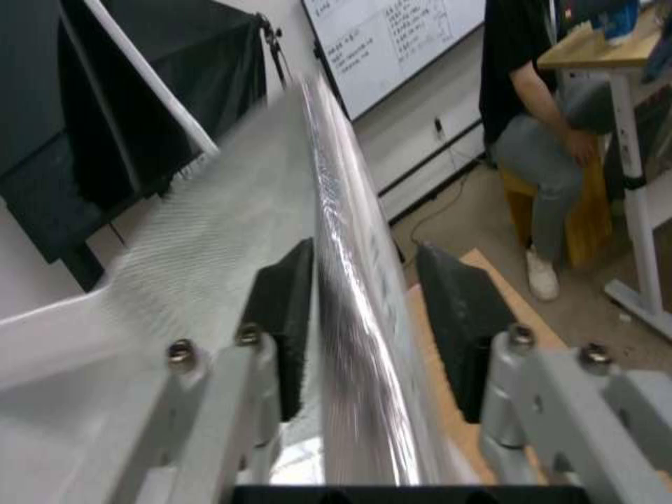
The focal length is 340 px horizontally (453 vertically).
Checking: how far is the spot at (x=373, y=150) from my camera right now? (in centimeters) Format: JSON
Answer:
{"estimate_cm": 262.6}
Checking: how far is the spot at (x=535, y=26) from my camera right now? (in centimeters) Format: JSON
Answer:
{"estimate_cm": 123.3}
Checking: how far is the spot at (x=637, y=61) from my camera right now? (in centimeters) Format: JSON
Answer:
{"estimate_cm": 74.0}
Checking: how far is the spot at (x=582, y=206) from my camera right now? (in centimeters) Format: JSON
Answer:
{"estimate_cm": 140.9}
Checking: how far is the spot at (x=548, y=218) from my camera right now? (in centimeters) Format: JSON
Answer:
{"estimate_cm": 132.5}
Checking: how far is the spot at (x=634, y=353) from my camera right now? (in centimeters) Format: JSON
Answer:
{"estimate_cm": 113.0}
